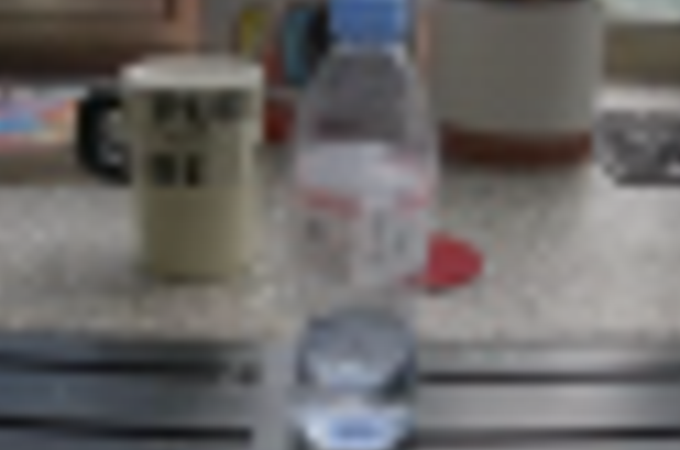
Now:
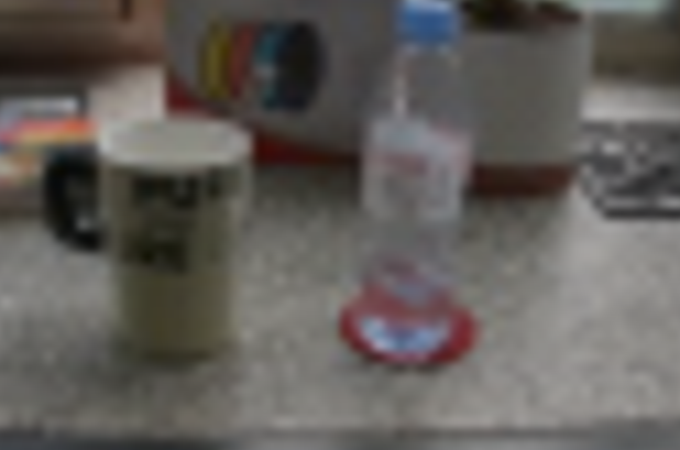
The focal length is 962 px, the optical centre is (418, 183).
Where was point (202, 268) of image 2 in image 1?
[218, 188]
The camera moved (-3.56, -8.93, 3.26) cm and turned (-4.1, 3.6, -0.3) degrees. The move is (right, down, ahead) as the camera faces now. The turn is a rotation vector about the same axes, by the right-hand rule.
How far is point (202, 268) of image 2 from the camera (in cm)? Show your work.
In image 1: (218, 188)
Lens distortion: small
Without the rotation = (218, 188) rotated by (4.1, -3.6, 0.3) degrees = (154, 117)
Disparity in y = 117 - 268 = -151 px
Pixels from centre = 117 - 183 = -66 px
Depth = (focal length * move down - pixels from centre * move ahead) / disparity = (962 * (-8.93) - (-66) * 3.26) / (-151) = (-8590.66 - (-215.16)) / (-151) = -8375.5 / (-151) = 55.5 cm
